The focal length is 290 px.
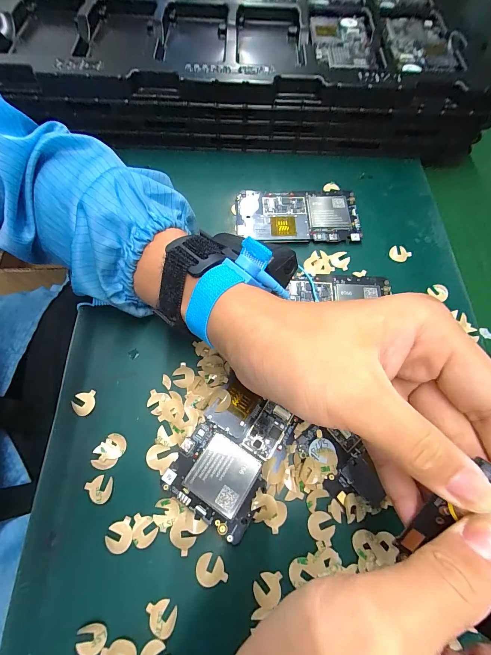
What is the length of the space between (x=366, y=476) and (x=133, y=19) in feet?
1.770

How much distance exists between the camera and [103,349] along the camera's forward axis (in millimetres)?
248

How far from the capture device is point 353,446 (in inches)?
8.61

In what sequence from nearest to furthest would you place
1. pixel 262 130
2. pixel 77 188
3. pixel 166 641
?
1. pixel 166 641
2. pixel 77 188
3. pixel 262 130

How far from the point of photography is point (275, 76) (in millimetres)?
299

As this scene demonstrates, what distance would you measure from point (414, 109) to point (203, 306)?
0.324 metres

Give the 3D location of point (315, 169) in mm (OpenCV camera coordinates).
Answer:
(80, -180, 334)

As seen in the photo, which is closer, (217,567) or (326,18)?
(217,567)

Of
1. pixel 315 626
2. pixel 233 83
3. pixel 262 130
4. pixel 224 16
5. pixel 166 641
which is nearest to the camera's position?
pixel 315 626

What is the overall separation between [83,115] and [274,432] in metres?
0.372

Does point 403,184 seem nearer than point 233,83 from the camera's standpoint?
No

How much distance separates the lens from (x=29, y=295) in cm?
40.9

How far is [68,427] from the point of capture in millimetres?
220

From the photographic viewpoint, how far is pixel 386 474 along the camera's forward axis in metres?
0.150

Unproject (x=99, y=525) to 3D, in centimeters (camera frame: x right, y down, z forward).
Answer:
(-9.8, 13.3, 19.7)

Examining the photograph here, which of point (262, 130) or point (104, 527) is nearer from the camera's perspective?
point (104, 527)

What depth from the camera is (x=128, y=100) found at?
0.301 m

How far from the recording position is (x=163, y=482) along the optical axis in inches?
8.08

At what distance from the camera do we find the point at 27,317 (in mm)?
383

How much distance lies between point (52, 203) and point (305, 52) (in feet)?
1.103

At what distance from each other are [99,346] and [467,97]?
0.433m

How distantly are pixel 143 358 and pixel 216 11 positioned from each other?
438mm

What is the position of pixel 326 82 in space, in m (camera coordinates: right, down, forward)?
(0.082, -0.246, 0.294)
